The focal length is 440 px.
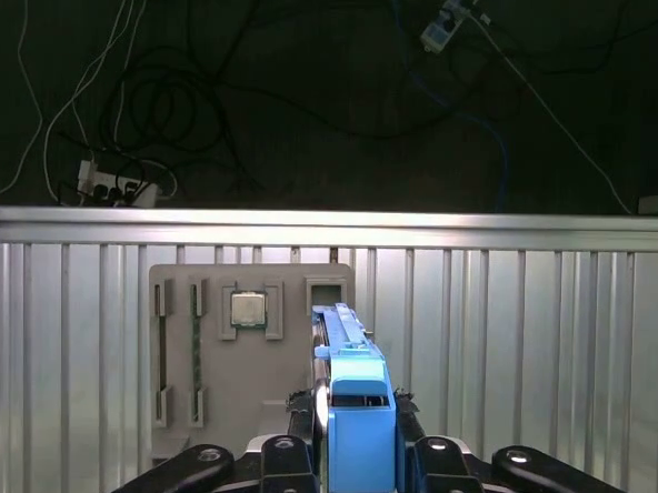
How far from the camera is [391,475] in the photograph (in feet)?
0.43

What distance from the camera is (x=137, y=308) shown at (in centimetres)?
44.7

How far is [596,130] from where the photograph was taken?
1326 millimetres

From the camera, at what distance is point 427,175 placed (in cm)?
130.2

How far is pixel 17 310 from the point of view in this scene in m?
0.44

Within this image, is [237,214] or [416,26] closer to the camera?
[237,214]

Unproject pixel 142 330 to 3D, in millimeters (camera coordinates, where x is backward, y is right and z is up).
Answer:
(-447, -192, -87)

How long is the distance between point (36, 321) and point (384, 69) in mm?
1131

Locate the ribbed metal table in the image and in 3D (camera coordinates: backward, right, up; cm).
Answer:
(520, 349), at (-46.6, 20.3, -10.9)

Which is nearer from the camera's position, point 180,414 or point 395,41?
point 180,414

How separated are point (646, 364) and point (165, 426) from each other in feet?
1.66

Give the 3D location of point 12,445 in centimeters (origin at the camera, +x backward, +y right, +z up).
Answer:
(-44.1, -32.8, -20.7)

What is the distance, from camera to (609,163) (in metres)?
1.33

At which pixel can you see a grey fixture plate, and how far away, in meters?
(248, 354), 0.446 meters

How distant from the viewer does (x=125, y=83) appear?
49.78 inches

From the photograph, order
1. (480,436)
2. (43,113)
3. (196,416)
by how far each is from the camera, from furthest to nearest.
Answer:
(43,113), (480,436), (196,416)

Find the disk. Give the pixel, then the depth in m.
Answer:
(360, 443), 0.132 m

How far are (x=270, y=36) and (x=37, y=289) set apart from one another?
1.06 meters

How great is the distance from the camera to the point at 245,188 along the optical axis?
4.182 ft

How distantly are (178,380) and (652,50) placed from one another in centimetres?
160.3

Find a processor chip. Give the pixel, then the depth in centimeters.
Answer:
[248, 309], 43.4 centimeters
